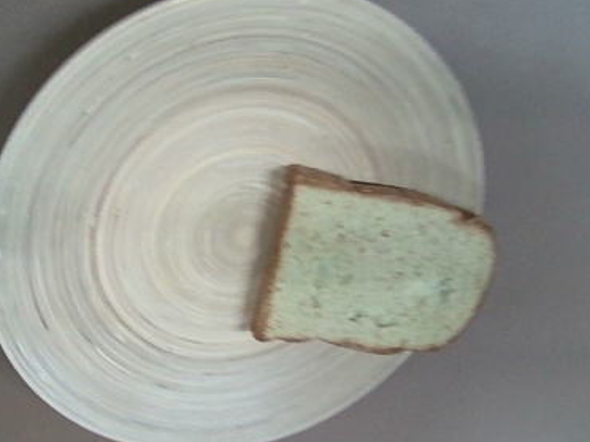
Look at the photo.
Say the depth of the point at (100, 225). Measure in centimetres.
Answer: ~34.0 centimetres
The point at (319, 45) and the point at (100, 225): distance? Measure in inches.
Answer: ~6.1 inches
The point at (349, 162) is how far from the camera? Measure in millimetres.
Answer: ~387 millimetres
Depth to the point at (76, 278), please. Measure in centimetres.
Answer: ~34.2 centimetres
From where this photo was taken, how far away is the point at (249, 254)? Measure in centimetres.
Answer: ~39.3 centimetres
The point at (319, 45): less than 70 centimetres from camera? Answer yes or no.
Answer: Yes
